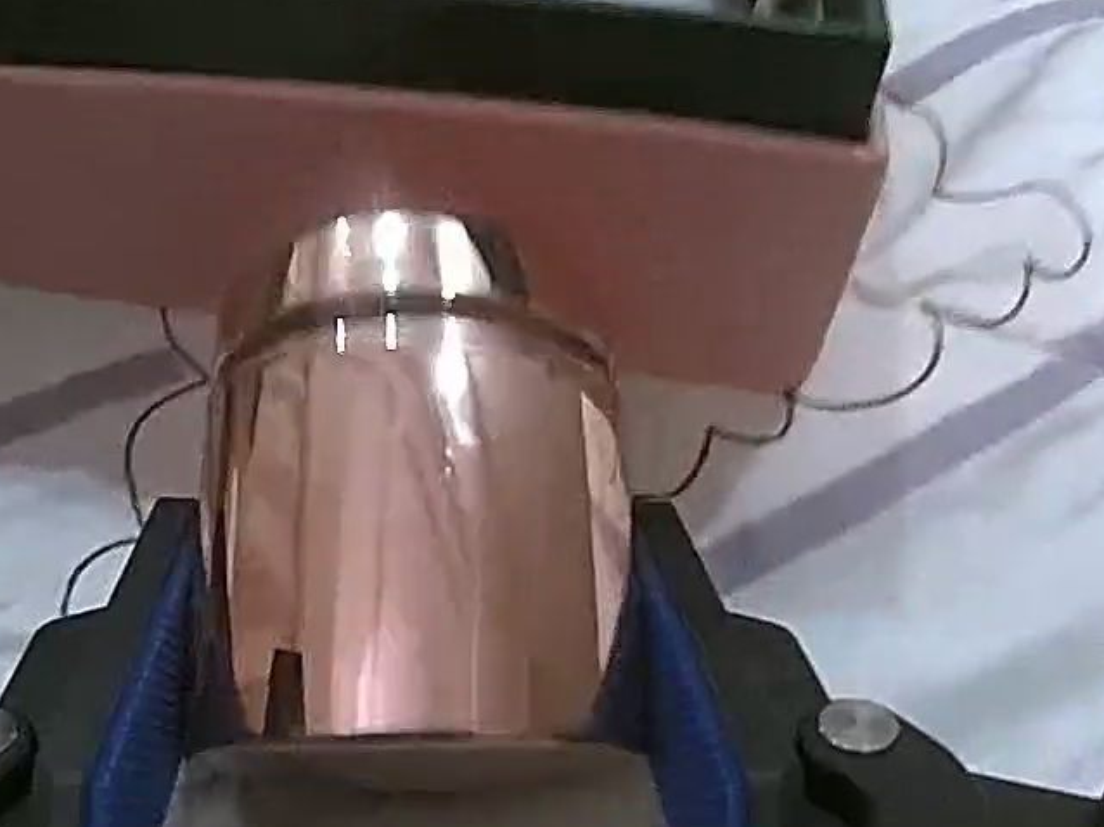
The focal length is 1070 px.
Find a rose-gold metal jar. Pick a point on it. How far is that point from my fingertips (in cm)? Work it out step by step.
Where the fingertips would meet: at (418, 561), depth ≈ 12.9 cm
Rose-gold metal jar: at (412, 442), depth ≈ 9.8 cm
Ahead = object depth - fingertip depth = 9.8 - 12.9 = -3.1 cm
Right of the fingertips ≈ -0.1 cm
Down from the fingertips ≈ -2.0 cm
Straight-line distance = sqrt(ahead^2 + right^2 + down^2) = sqrt((-3.1)^2 + (-0.1)^2 + (-2.0)^2) = 3.7 cm
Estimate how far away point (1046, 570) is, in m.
0.12
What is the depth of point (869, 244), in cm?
15.0
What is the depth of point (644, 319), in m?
0.13
